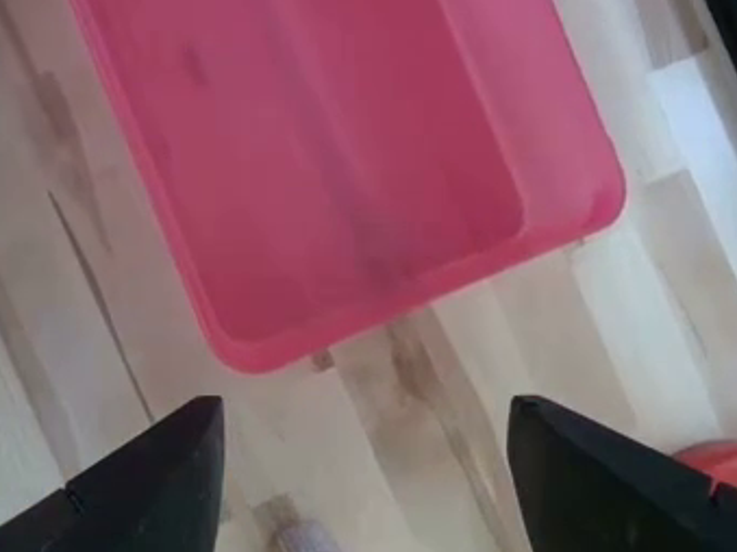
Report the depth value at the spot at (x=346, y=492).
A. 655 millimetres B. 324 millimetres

B

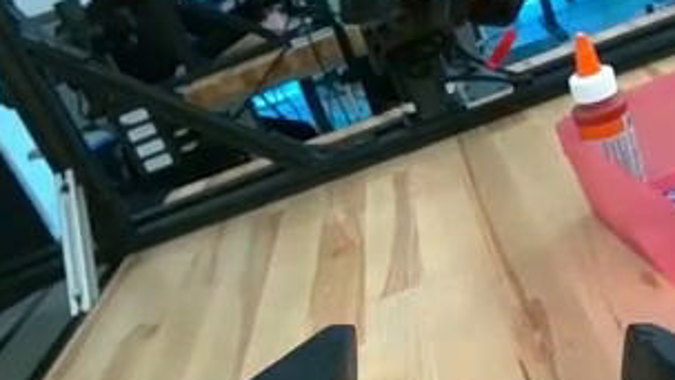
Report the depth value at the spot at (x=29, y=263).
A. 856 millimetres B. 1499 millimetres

A

